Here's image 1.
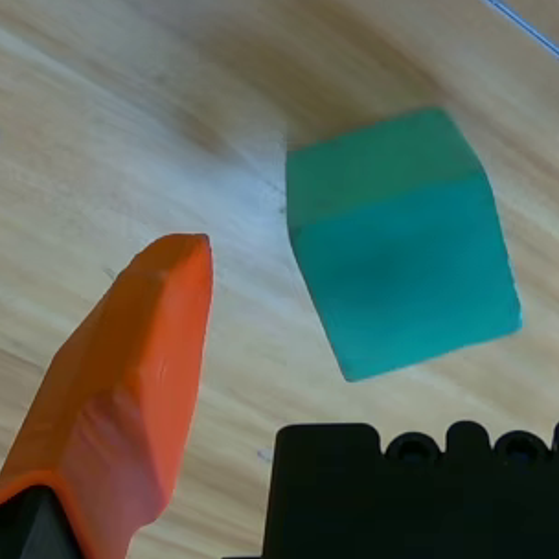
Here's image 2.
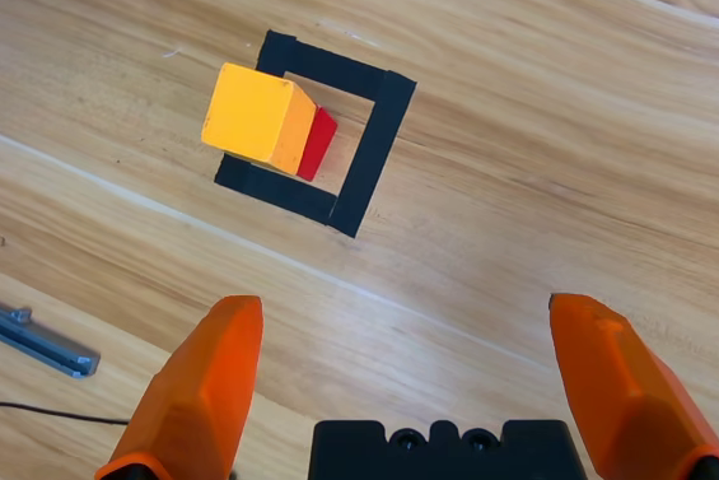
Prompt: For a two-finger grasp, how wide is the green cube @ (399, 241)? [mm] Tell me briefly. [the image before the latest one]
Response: Measured across, the green cube @ (399, 241) comes to 40 millimeters.

